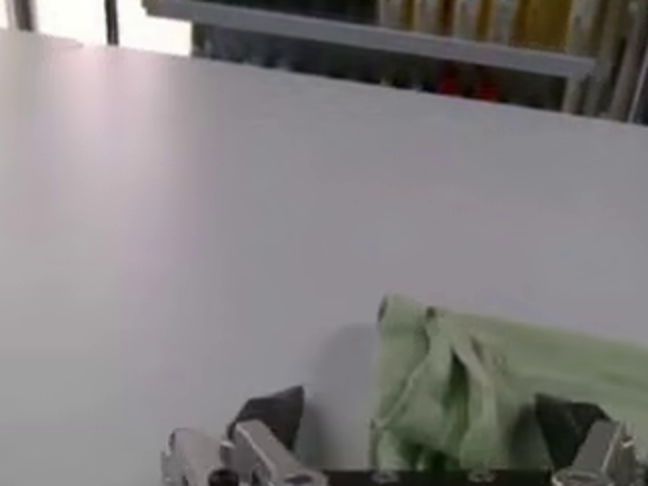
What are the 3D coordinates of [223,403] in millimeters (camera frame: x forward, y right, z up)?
(237, -35, -57)

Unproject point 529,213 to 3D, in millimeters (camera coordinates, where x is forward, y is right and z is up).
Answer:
(394, 125, 18)

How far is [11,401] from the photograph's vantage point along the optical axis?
0.763 feet

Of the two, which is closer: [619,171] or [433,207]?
[433,207]

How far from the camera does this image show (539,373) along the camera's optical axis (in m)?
0.26

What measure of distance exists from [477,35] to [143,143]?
960 millimetres

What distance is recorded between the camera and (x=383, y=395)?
0.758 ft

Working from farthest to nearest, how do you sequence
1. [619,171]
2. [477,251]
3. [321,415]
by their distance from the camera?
1. [619,171]
2. [477,251]
3. [321,415]

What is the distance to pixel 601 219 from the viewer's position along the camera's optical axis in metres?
0.39

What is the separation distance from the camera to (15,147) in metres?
0.42

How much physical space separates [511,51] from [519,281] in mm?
993

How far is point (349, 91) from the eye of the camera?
1.904ft

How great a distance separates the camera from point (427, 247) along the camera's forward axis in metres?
0.35

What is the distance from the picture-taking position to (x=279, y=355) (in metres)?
0.26

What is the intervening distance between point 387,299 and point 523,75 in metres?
1.28

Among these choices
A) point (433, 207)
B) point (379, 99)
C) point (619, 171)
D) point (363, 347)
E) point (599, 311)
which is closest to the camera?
point (363, 347)

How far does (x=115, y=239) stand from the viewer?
33.2 centimetres

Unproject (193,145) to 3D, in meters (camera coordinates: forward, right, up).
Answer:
(0.442, -0.084, 0.064)

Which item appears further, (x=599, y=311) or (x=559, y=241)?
(x=559, y=241)

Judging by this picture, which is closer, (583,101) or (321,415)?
(321,415)

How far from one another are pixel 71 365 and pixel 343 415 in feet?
0.34

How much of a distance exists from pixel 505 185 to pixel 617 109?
2.753 ft

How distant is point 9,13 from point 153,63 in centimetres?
167.2
